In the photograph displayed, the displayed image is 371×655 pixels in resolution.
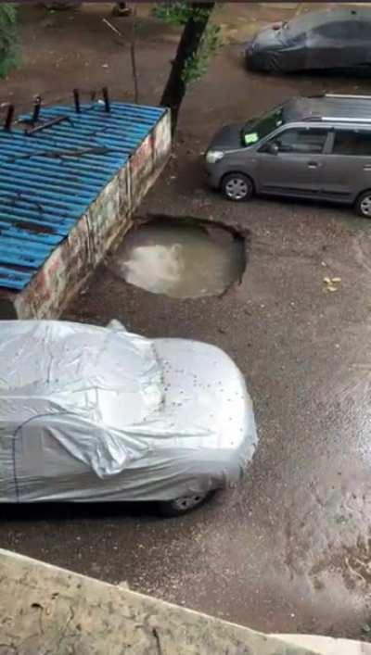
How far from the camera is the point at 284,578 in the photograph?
6.41 metres

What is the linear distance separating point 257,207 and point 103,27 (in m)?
10.6

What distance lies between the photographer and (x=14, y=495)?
6316 mm

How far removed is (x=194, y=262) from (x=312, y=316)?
7.33ft

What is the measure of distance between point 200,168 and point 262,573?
8346 mm

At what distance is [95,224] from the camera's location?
9.89 metres

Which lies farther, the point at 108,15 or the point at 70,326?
the point at 108,15

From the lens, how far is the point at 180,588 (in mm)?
6289

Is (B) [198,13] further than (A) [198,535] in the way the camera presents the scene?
Yes

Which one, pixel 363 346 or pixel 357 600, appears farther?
pixel 363 346

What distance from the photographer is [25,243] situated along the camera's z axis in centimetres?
851

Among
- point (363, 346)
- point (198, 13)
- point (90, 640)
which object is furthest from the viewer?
point (198, 13)

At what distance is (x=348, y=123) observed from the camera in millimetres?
11000

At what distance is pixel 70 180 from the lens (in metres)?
9.97

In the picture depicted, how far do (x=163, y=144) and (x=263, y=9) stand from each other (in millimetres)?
10845

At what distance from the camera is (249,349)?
29.5ft

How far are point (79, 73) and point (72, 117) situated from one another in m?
5.71

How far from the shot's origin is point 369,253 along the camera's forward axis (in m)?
10.8

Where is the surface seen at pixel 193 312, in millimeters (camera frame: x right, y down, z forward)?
(112, -211, 9586)

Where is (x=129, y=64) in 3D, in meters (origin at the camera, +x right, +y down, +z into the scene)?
(-1.43, -6.72, 17.23)

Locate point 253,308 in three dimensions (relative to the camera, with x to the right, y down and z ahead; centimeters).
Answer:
(97, -28, 966)

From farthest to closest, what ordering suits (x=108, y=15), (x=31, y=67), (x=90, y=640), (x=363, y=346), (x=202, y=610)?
(x=108, y=15)
(x=31, y=67)
(x=363, y=346)
(x=202, y=610)
(x=90, y=640)

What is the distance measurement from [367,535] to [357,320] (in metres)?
3.54
